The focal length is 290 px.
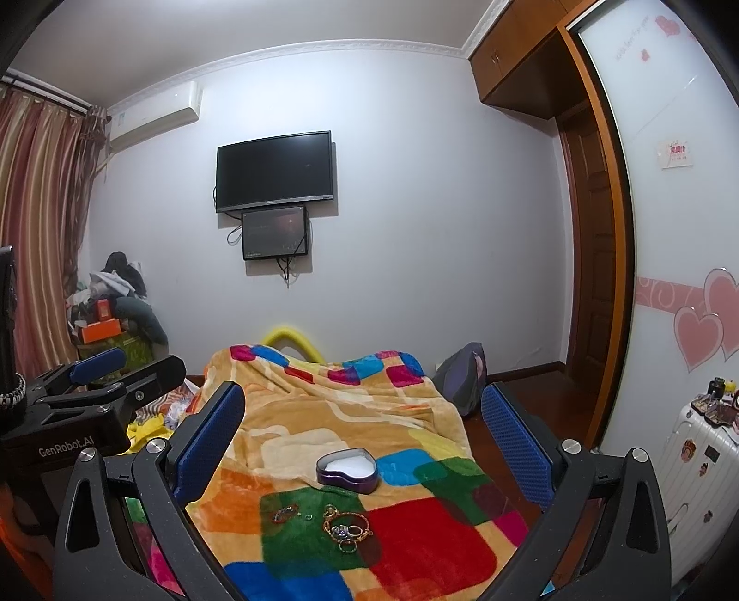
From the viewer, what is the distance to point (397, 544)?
0.866 ft

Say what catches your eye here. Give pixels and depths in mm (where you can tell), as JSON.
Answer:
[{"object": "dark earring", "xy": [283, 513], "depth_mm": 322}, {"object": "white suitcase", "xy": [693, 466]}]

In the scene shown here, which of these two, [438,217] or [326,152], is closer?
[326,152]

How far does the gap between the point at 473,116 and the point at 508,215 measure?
746 mm

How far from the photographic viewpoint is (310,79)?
1.455m

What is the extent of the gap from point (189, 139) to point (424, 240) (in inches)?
69.34

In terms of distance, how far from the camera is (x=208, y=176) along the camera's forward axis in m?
1.535

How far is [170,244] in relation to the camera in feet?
5.211

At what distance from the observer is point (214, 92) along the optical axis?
1.419 metres

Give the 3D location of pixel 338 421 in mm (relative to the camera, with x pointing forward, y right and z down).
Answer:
(585, -47, 252)

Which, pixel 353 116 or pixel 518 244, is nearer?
pixel 353 116

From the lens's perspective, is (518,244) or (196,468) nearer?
(196,468)

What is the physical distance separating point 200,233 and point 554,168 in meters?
2.583

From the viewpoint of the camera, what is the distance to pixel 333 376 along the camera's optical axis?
1.030 m

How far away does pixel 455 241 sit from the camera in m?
1.682

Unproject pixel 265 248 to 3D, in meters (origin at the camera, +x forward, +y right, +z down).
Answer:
(1.559, -0.541, -0.333)

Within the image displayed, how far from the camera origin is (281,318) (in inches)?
67.24

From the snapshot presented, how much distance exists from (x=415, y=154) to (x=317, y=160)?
61.1 cm
